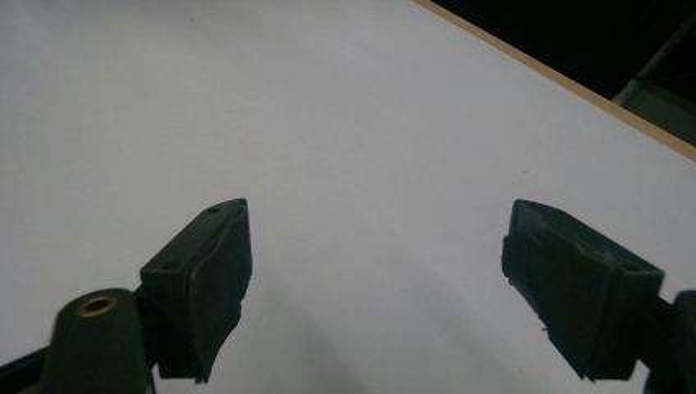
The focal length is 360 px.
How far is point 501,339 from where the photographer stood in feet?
0.515

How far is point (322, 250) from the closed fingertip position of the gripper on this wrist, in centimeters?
6.3

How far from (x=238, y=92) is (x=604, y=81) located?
1690 millimetres

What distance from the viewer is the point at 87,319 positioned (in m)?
0.060

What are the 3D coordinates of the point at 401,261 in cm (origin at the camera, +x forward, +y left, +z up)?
(17.5, -2.7, -3.1)

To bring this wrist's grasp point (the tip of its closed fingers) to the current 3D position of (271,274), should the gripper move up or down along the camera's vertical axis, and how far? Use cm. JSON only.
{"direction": "down", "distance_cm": 2.5}

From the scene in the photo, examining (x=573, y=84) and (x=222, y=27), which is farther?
(x=573, y=84)

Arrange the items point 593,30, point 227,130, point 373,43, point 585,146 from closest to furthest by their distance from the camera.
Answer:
point 227,130 → point 585,146 → point 373,43 → point 593,30

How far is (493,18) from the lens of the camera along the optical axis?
1.386 m

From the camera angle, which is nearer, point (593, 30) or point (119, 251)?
point (119, 251)

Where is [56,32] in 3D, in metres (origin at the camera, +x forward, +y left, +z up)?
(0.245, 0.200, 0.115)

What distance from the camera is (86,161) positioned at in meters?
0.175

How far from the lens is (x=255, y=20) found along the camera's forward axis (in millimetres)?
324

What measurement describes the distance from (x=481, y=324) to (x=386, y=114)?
16.1cm

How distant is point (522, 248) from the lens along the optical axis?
0.086 m

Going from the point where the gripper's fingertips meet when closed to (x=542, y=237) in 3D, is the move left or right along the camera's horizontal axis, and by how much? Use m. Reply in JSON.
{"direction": "right", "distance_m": 0.035}

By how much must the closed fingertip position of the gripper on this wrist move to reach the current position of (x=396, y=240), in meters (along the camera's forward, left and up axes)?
(0.071, -0.017, -0.014)

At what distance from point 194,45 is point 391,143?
0.170 m

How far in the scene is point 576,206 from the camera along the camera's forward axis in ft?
0.771

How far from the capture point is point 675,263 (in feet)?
0.709

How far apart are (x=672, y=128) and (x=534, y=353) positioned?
5.494 feet

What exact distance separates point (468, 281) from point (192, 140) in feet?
0.547

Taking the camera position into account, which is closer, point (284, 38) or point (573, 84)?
point (284, 38)

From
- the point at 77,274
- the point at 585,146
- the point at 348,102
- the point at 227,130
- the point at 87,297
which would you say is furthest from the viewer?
the point at 585,146

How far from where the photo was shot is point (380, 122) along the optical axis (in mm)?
253

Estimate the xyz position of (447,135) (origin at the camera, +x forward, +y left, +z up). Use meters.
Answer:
(0.261, -0.074, 0.046)

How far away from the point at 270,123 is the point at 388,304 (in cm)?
13.5
